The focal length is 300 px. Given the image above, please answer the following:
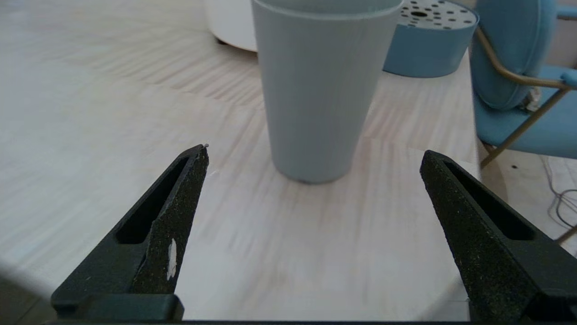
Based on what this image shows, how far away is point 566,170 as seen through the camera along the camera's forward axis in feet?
4.191

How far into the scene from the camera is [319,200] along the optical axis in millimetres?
192

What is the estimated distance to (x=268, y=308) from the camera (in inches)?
5.48

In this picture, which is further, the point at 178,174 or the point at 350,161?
the point at 350,161

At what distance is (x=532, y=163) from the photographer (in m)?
1.308

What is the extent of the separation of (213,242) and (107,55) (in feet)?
1.032

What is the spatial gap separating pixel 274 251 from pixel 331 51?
0.349 ft

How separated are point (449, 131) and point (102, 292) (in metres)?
0.264

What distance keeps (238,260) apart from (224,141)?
4.24 inches

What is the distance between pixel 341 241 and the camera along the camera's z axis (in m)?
0.168

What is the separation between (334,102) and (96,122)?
21.5 cm

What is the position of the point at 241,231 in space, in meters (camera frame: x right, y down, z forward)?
(-0.028, 0.040, 0.172)

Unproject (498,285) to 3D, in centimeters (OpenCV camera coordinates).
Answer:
(5.3, 3.1, 7.4)

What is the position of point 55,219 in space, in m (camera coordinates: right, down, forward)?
(-0.140, 0.034, 0.176)

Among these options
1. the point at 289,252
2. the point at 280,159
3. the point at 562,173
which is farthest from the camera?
the point at 562,173

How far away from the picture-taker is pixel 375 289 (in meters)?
0.147

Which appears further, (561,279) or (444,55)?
(444,55)

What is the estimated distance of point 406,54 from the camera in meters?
0.309

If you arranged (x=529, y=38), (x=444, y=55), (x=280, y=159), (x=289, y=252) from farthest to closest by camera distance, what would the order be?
1. (x=529, y=38)
2. (x=444, y=55)
3. (x=280, y=159)
4. (x=289, y=252)

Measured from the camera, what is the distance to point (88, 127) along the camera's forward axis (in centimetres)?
25.0

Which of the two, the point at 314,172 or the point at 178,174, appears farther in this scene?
the point at 314,172

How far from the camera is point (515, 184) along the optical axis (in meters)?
1.212
